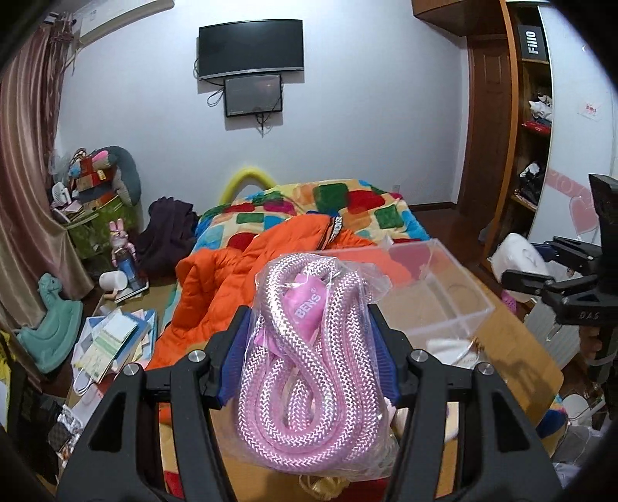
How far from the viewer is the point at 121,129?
1.155 m

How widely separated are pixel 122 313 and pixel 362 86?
2034 mm

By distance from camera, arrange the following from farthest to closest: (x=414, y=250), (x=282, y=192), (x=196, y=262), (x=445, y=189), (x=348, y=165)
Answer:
1. (x=445, y=189)
2. (x=348, y=165)
3. (x=282, y=192)
4. (x=196, y=262)
5. (x=414, y=250)

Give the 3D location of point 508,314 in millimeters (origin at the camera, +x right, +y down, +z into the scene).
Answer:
(355, 116, 299)

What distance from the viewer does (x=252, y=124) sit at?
4.892 ft

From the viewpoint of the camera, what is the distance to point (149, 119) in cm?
121.7

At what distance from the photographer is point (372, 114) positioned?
1.655m

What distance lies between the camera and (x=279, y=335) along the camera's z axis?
0.306ft

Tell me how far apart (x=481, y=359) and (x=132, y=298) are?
1.060 m

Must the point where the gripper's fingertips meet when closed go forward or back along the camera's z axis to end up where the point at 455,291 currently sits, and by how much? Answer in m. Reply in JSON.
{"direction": "forward", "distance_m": 0.167}

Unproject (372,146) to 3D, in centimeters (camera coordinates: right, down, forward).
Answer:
(52.6, -86.1, 181.4)

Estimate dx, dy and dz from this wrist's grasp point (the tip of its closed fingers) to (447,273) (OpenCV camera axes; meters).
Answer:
(0.212, 0.003, 0.188)

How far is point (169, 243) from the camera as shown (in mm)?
806

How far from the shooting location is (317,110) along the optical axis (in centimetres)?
154.7

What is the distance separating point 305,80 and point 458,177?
1.869 metres

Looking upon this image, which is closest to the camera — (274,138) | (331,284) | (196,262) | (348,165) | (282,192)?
(331,284)

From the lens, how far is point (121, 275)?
765mm

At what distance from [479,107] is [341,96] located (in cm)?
142.7

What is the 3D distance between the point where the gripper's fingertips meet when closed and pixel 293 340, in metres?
0.040

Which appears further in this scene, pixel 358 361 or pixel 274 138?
pixel 274 138

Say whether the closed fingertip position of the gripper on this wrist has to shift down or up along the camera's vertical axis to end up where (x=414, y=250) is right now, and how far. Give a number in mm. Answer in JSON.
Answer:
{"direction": "up", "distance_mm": 33}

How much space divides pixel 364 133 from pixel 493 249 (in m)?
1.356

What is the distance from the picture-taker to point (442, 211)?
2.286 meters

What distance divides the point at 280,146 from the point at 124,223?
1252mm

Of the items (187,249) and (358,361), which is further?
(187,249)

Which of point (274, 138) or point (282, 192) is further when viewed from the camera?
point (274, 138)

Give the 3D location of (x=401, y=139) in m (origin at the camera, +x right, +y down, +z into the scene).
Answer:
(0.821, -0.973, 1.837)
